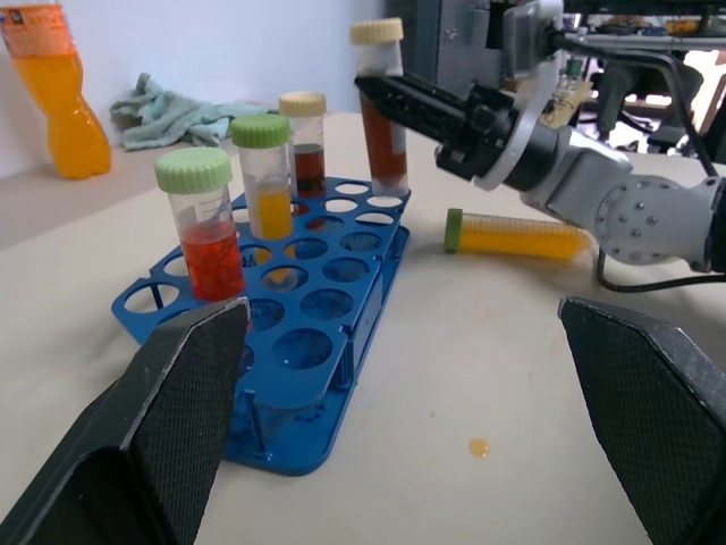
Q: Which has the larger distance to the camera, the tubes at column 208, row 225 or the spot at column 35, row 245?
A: the spot at column 35, row 245
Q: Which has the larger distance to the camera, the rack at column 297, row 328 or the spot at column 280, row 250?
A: the spot at column 280, row 250
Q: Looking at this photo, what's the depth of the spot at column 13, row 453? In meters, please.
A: 0.209 m
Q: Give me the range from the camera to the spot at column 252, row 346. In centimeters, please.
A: 20.5 cm
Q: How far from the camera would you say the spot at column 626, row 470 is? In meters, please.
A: 0.076 m
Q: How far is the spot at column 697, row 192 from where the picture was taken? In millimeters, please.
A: 263 mm
